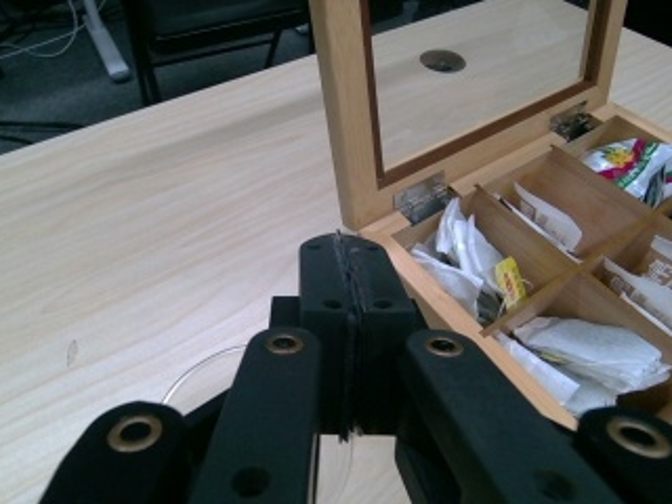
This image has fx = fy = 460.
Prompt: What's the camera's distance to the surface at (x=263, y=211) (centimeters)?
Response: 35.0 centimeters

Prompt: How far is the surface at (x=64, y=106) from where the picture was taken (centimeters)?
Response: 143.3 centimeters

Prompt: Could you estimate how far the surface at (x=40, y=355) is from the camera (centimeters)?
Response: 26.3 centimeters

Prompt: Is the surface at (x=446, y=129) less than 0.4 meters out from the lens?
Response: yes

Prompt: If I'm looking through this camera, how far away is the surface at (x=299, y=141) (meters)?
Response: 0.408 meters

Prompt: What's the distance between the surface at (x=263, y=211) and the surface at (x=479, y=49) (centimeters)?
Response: 18.2 centimeters

